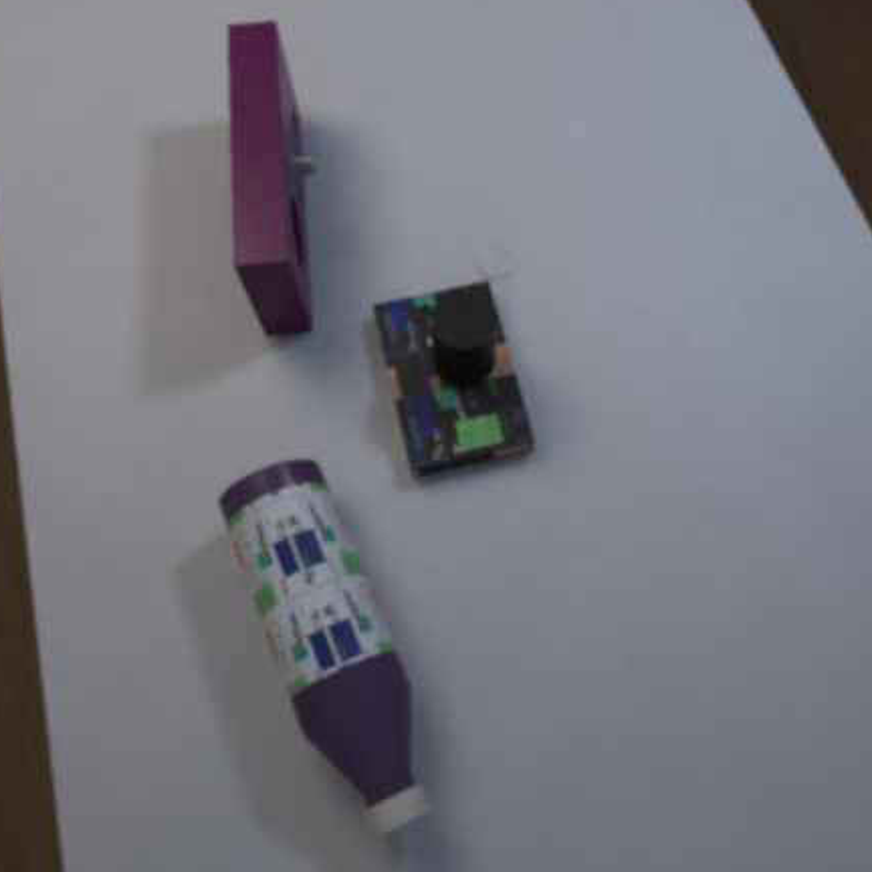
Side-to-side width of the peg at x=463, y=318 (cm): 3.8 cm
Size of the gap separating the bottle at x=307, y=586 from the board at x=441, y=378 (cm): 4.8 cm
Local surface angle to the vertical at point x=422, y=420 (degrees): 90°
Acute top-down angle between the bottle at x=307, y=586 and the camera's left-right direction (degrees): 66°
